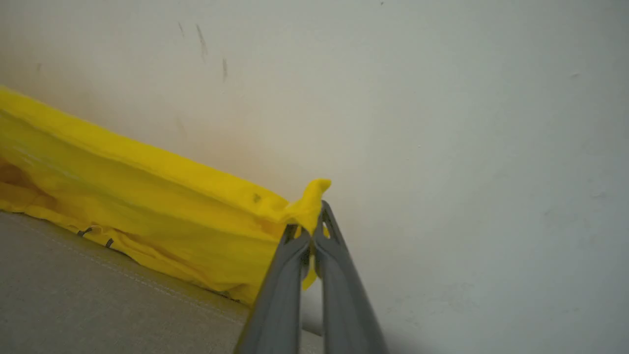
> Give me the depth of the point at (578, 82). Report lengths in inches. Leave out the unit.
4.6
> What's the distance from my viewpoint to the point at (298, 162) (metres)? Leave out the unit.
0.188
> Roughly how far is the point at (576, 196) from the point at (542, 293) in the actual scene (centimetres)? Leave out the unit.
11.6
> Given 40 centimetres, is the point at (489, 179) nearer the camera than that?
yep
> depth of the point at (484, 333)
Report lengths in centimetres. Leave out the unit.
27.0
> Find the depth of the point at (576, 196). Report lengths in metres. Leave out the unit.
0.152
